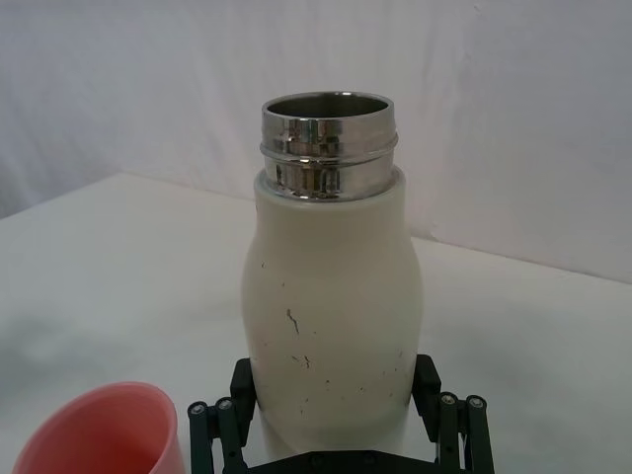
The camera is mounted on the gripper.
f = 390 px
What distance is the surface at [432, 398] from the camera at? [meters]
0.15 meters
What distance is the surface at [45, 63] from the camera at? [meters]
0.68 meters
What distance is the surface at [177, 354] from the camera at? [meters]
0.35 meters
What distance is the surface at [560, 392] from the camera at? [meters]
0.29 meters
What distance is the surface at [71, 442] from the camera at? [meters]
0.20 meters
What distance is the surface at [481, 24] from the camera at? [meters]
0.35 meters
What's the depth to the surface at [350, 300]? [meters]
0.12 meters
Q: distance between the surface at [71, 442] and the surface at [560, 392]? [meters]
0.33 meters
